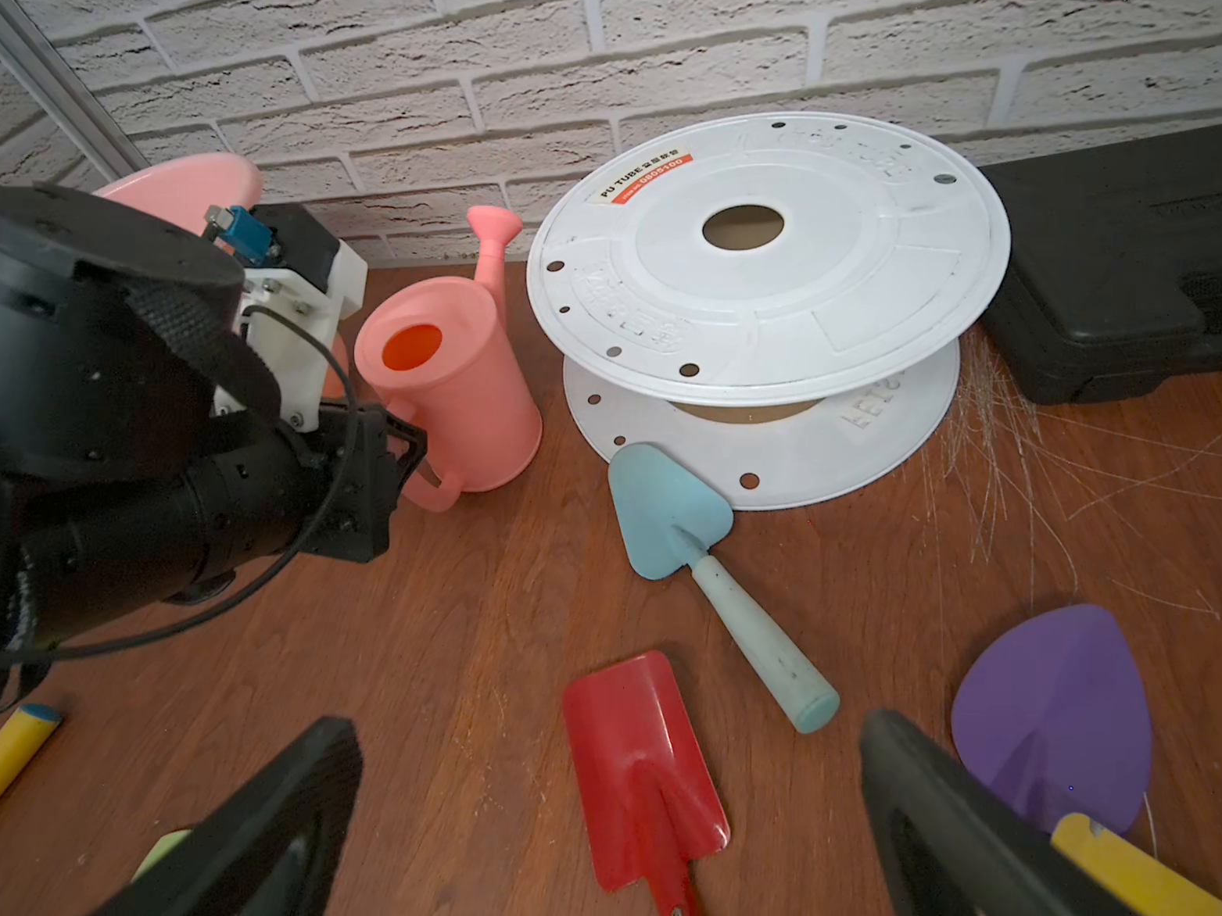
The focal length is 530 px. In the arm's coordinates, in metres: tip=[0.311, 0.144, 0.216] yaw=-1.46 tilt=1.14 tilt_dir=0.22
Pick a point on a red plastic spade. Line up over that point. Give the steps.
Red plastic spade: pixel (654, 813)
Going straight down, the gripper lands at: (707, 838)
Error right in the picture ≈ -0.026 m
Error up in the picture ≈ 0.010 m
Picture right, in the arm's axes = (cos(yaw), sin(yaw)) = (cos(-1.46), sin(-1.46)) = (0.111, -0.994)
Picture up, in the arm's axes = (-sin(yaw), cos(yaw)) = (0.994, 0.111)
Move = error right × picture right + error up × picture up = -0.026 × (0.111, -0.994) + 0.010 × (0.994, 0.111) = (0.007, 0.027) m
Goal = tip + move = (0.311, 0.144) + (0.007, 0.027) = (0.318, 0.171) m
Length of the move = √(0.007² + 0.027²) = 0.028 m
Lined up already (within 0.02 m)? 0.028 ≥ 0.02, so no
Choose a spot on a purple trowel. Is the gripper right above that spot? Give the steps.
Purple trowel: pixel (1050, 705)
Going straight down, the gripper lands at: (707, 838)
Error right in the picture ≈ 0.167 m
Error up in the picture ≈ 0.048 m
Picture right, in the arm's axes = (cos(yaw), sin(yaw)) = (cos(-1.46), sin(-1.46)) = (0.111, -0.994)
Picture up, in the arm's axes = (-sin(yaw), cos(yaw)) = (0.994, 0.111)
Move = error right × picture right + error up × picture up = 0.167 × (0.111, -0.994) + 0.048 × (0.994, 0.111) = (0.066, -0.161) m
Goal = tip + move = (0.311, 0.144) + (0.066, -0.161) = (0.377, -0.017) m
Length of the move = √(0.066² + (-0.161)²) = 0.174 m
Lined up (within 0.02 m)? 0.174 ≥ 0.02, so no
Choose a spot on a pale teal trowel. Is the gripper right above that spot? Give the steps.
Pale teal trowel: pixel (674, 513)
Going straight down, the gripper lands at: (707, 838)
Error right in the picture ≈ -0.005 m
Error up in the picture ≈ 0.165 m
Picture right, in the arm's axes = (cos(yaw), sin(yaw)) = (cos(-1.46), sin(-1.46)) = (0.111, -0.994)
Picture up, in the arm's axes = (-sin(yaw), cos(yaw)) = (0.994, 0.111)
Move = error right × picture right + error up × picture up = -0.005 × (0.111, -0.994) + 0.165 × (0.994, 0.111) = (0.163, 0.023) m
Goal = tip + move = (0.311, 0.144) + (0.163, 0.023) = (0.474, 0.167) m
Length of the move = √(0.163² + 0.023²) = 0.165 m
Lined up (within 0.02 m)? 0.165 ≥ 0.02, so no
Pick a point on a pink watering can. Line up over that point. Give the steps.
Pink watering can: pixel (435, 357)
Going straight down, the gripper lands at: (707, 838)
Error right in the picture ≈ -0.136 m
Error up in the picture ≈ 0.219 m
Picture right, in the arm's axes = (cos(yaw), sin(yaw)) = (cos(-1.46), sin(-1.46)) = (0.111, -0.994)
Picture up, in the arm's axes = (-sin(yaw), cos(yaw)) = (0.994, 0.111)
Move = error right × picture right + error up × picture up = -0.136 × (0.111, -0.994) + 0.219 × (0.994, 0.111) = (0.203, 0.159) m
Goal = tip + move = (0.311, 0.144) + (0.203, 0.159) = (0.514, 0.303) m
Length of the move = √(0.203² + 0.159²) = 0.258 m
Lined up already (within 0.02 m)? 0.258 ≥ 0.02, so no
